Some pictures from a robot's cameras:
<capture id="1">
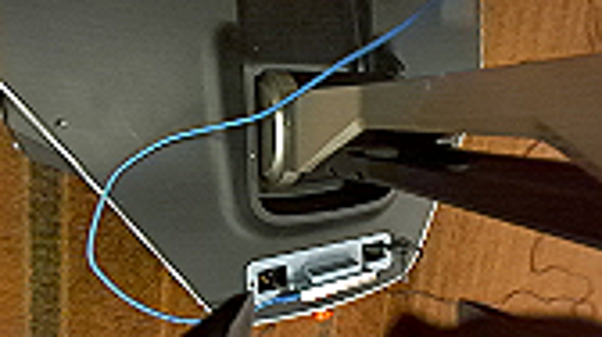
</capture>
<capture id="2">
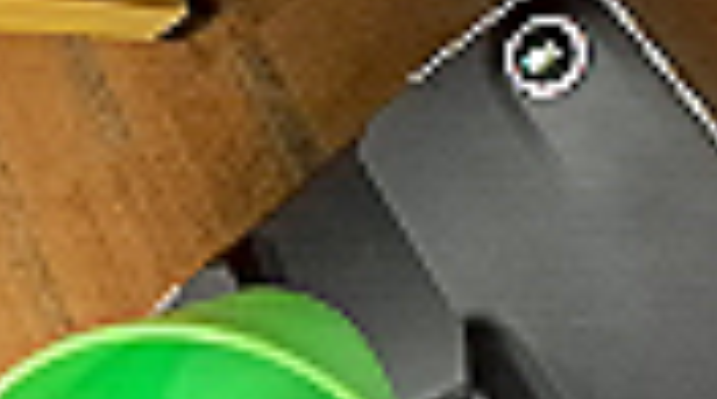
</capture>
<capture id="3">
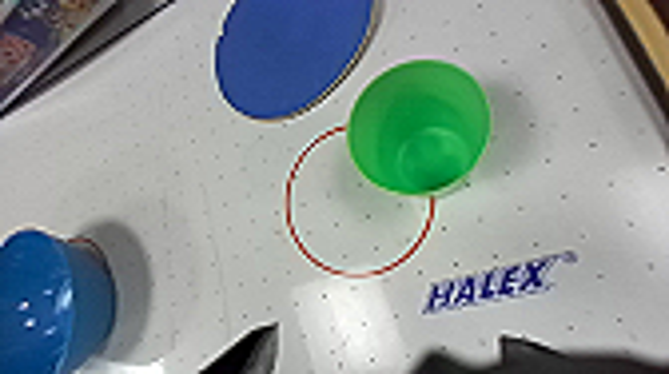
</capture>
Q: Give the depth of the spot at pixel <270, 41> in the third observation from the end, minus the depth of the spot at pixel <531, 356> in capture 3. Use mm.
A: 315 millimetres
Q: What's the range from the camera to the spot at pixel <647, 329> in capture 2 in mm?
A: 492 millimetres
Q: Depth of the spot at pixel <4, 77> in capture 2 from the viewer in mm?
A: 1271 millimetres
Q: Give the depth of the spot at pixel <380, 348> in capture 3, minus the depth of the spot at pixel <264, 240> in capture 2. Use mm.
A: -507 millimetres
